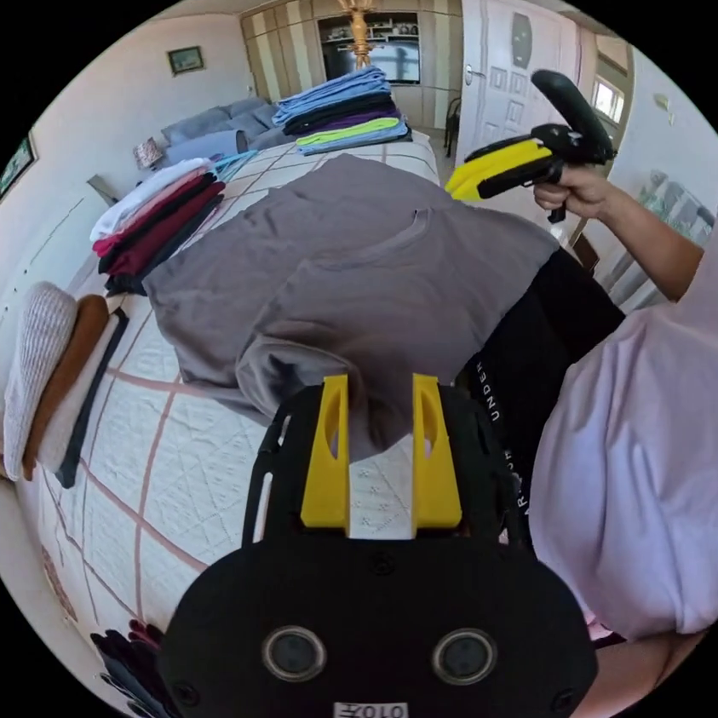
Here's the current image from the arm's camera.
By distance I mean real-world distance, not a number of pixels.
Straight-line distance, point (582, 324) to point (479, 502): 37cm.
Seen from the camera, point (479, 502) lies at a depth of 6cm.
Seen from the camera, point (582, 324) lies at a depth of 26cm.
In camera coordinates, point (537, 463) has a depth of 19cm.
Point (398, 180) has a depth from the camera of 44cm.
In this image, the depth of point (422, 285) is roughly 28cm.
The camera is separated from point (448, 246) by 32cm.
